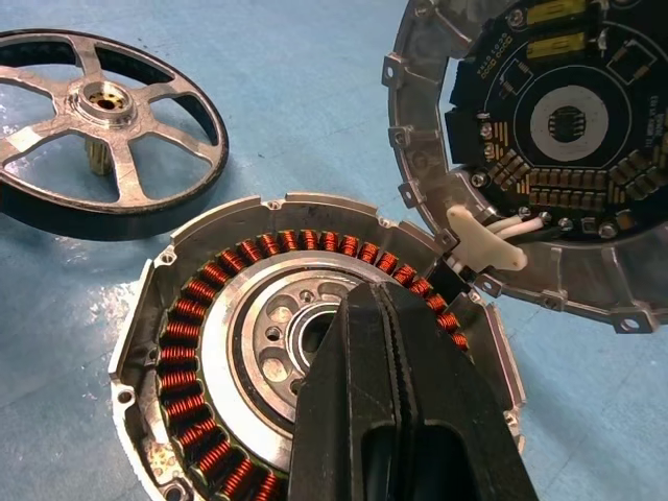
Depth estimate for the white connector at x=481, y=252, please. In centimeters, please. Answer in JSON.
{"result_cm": 11.1}
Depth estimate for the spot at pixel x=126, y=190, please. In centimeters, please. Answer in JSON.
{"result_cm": 13.1}
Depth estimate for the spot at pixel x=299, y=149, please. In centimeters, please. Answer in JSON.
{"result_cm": 19.4}
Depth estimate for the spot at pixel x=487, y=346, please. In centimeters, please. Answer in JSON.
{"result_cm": 10.4}
